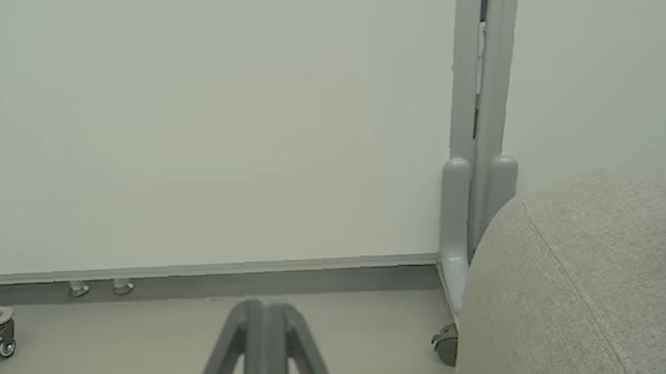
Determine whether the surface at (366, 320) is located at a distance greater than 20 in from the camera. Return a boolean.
true
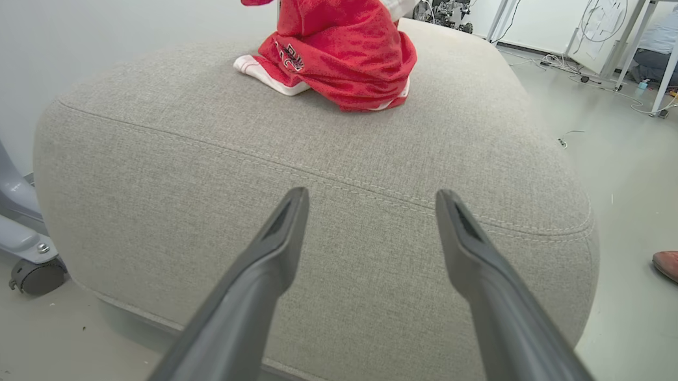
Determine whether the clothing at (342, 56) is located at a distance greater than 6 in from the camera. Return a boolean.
true
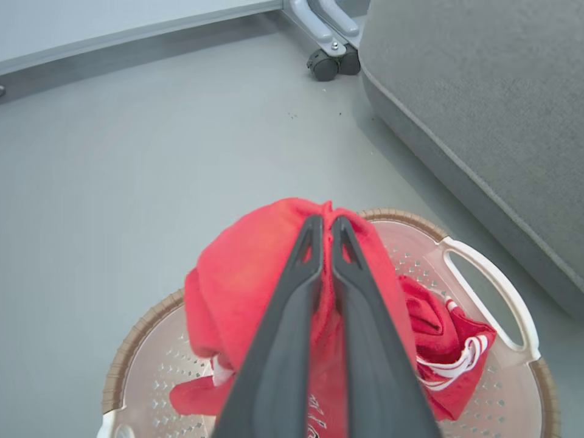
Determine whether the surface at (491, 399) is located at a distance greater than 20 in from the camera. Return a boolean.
false
